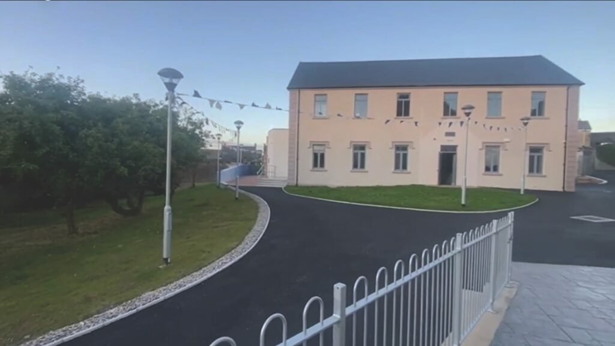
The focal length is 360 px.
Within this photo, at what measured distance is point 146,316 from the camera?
4520 millimetres

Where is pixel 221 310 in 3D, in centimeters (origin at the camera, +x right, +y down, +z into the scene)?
(-109, 174, 462)

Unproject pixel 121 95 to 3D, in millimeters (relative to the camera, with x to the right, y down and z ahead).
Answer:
(-5687, -2361, 11141)

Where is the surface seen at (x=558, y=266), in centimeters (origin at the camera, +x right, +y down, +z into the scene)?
(450, 167, 652)

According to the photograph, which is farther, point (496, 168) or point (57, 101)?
point (496, 168)

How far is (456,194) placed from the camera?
17.3 m

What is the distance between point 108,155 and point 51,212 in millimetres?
8656

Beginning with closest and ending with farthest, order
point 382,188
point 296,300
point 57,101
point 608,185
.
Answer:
point 296,300 → point 57,101 → point 382,188 → point 608,185

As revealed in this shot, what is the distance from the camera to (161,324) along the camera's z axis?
429 cm

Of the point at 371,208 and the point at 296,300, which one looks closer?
the point at 296,300

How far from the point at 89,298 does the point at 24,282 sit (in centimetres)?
290

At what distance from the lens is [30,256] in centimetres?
945

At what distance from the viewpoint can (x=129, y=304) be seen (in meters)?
5.01

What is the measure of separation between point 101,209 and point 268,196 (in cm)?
775

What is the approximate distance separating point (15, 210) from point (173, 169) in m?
7.44

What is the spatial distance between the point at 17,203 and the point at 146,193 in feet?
18.4

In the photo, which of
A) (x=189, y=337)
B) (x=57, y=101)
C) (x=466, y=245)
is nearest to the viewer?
(x=466, y=245)

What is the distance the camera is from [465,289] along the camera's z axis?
3705 mm

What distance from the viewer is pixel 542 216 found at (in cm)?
1224

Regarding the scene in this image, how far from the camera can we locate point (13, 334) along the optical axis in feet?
15.1

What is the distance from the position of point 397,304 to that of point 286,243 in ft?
12.0

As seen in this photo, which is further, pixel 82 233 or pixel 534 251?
pixel 82 233

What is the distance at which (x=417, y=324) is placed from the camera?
13.9 ft
